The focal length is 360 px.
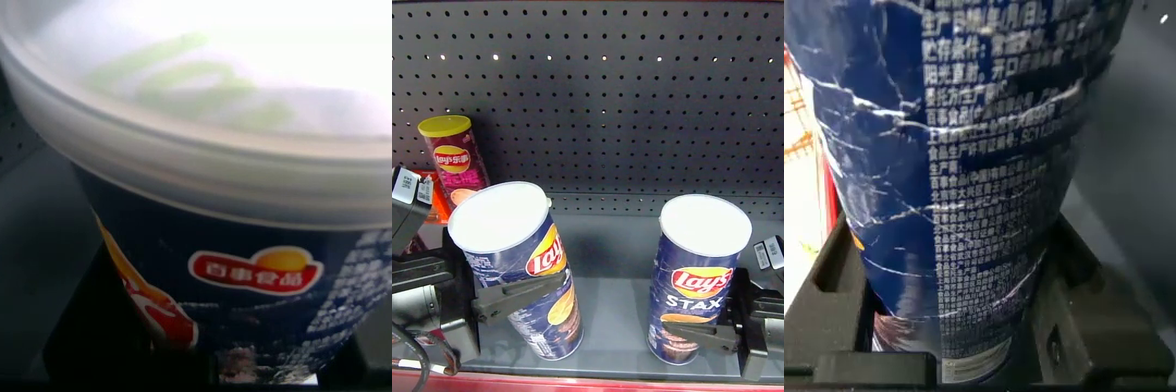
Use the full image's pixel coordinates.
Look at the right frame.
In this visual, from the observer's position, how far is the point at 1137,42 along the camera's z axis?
0.353 meters

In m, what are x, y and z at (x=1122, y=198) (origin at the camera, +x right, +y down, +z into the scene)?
(0.086, 0.002, 0.233)

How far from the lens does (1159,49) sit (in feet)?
1.129

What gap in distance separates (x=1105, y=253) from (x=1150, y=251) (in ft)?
0.076

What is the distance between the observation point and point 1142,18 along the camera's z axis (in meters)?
0.354

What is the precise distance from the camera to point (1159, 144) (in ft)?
0.870

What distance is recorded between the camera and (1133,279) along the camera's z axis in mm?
199

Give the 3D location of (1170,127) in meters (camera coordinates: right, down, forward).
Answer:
(0.135, -0.050, 0.278)

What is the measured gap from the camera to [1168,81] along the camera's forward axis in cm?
31.5

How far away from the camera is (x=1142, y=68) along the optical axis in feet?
1.071

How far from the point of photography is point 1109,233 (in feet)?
0.714

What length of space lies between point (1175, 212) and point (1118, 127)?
79 millimetres

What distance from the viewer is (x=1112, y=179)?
0.243 m

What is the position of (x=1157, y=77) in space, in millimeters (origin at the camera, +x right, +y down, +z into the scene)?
(145, -99, 320)
